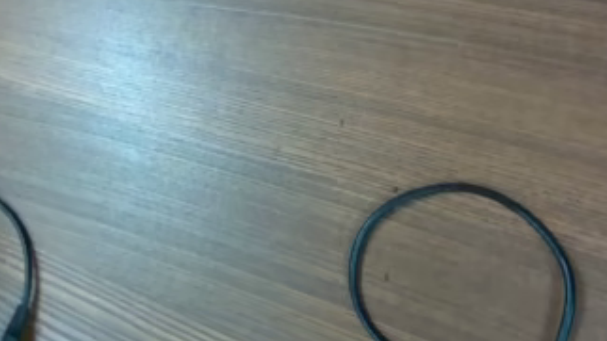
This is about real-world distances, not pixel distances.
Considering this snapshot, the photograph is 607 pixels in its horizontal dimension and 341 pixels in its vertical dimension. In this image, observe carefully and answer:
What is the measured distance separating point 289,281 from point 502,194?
0.147 metres

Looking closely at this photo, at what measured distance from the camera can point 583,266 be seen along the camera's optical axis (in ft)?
1.276

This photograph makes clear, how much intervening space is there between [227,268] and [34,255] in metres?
0.163

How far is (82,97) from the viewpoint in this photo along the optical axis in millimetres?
477

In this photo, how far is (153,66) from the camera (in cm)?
46.7

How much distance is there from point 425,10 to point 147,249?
0.850 ft

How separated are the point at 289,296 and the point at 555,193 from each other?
0.584 ft

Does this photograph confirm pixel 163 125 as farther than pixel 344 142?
Yes

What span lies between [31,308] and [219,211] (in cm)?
17.4

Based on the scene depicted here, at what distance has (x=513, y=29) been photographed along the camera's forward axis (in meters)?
0.418

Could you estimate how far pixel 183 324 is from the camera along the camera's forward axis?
1.415ft

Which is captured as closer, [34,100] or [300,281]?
[300,281]

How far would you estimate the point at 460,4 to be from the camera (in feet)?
1.402

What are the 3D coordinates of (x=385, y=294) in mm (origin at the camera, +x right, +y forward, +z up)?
(51, 408, -80)

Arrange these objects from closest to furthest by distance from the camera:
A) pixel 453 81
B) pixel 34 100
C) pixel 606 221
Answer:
pixel 606 221, pixel 453 81, pixel 34 100

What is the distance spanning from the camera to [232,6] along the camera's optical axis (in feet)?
1.514

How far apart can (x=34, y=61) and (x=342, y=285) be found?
12.34 inches

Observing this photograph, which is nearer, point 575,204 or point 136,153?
point 575,204

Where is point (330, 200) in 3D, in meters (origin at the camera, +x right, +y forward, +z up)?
(0.017, 0.424, -0.020)

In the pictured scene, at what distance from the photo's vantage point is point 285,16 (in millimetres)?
452

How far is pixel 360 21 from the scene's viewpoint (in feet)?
1.442

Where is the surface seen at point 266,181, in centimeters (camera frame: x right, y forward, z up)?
(-2.7, 43.5, -0.8)

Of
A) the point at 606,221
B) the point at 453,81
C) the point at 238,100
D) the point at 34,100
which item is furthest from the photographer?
the point at 34,100
